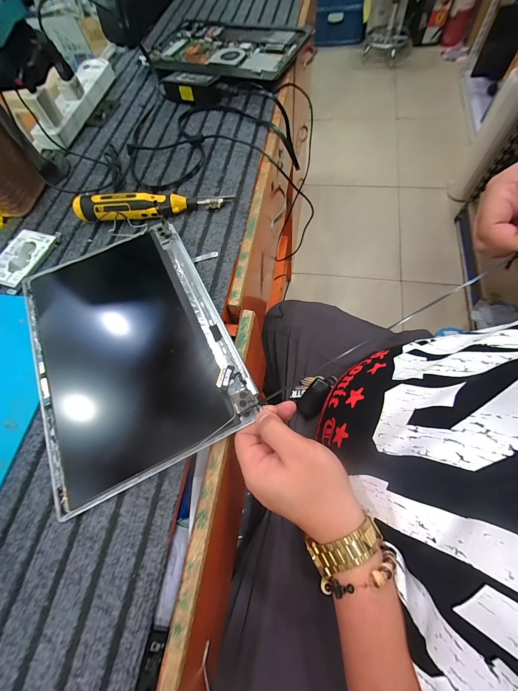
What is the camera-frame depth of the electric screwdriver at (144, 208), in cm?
40.4
